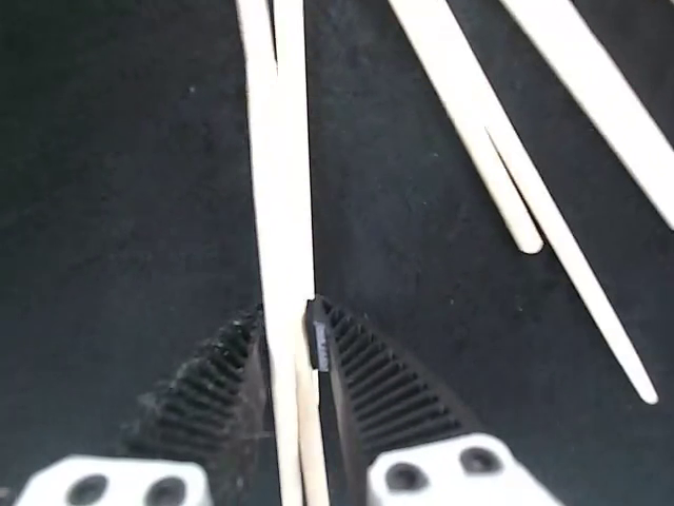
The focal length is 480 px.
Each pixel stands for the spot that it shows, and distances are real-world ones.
The Euclidean distance from pixel <292, 317> to pixel <258, 406> measures 2.6 cm.
A string stretched from pixel <359, 276> to pixel <91, 229> would measure 7.2 cm.
The photo places pixel <292, 317> at a depth of 12.7 cm.
The range from the camera to pixel <91, 229> is 12.1 cm.
